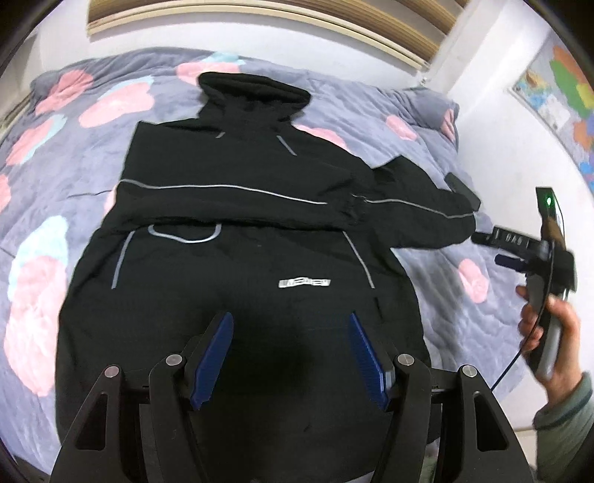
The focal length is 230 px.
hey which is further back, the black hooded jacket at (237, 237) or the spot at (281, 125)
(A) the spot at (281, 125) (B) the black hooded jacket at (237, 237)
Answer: (A)
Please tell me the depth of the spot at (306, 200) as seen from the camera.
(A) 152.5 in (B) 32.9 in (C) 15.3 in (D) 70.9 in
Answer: (C)
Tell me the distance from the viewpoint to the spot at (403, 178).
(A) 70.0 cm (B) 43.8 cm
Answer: (B)
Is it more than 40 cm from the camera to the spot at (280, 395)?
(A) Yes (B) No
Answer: (B)
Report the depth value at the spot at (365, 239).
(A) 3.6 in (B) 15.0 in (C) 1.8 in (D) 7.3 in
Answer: (B)
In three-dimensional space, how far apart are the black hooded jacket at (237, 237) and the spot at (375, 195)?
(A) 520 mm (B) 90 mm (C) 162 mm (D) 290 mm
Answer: (D)
